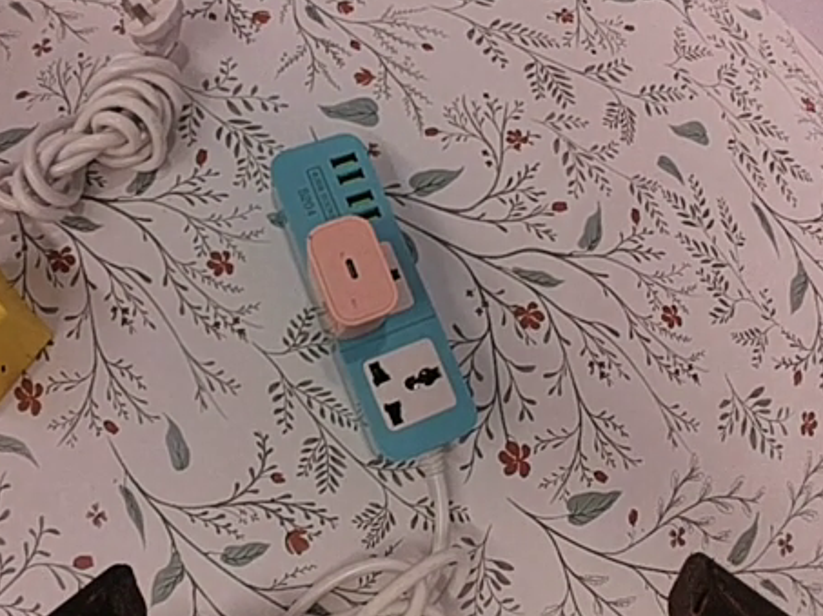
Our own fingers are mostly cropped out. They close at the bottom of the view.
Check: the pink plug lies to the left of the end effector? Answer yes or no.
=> yes
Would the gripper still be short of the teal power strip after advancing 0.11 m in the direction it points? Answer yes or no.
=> yes
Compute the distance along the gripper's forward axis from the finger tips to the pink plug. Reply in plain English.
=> The approach depth from the fingertips to the pink plug is about 0.160 m.
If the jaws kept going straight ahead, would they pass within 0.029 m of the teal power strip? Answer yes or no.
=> no
